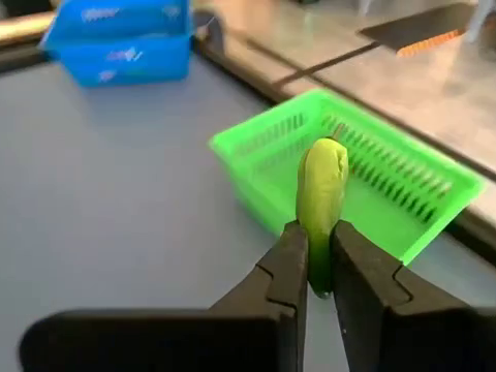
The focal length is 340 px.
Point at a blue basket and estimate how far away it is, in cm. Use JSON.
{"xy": [111, 26], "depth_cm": 44.3}
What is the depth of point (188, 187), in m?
0.288
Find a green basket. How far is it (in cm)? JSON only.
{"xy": [411, 187], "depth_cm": 26.0}
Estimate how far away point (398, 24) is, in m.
2.870
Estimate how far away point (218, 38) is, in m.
0.509
